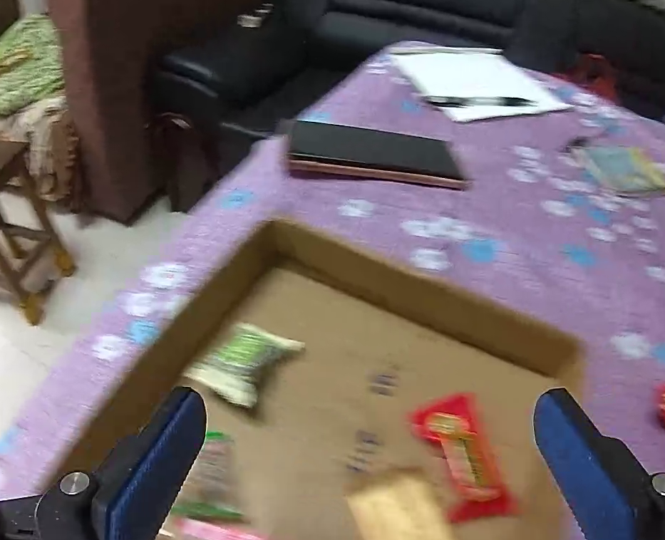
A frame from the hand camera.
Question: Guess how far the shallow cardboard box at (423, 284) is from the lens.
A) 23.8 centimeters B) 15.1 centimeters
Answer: A

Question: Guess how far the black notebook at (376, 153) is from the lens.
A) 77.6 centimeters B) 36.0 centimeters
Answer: B

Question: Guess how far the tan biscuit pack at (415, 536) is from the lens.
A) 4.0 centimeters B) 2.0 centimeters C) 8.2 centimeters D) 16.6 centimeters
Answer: D

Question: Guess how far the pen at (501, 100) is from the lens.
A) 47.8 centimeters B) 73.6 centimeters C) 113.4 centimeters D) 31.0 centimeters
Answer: A

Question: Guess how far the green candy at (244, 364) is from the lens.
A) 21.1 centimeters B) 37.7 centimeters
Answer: A

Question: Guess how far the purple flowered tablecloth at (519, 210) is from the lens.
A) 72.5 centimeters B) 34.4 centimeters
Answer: B

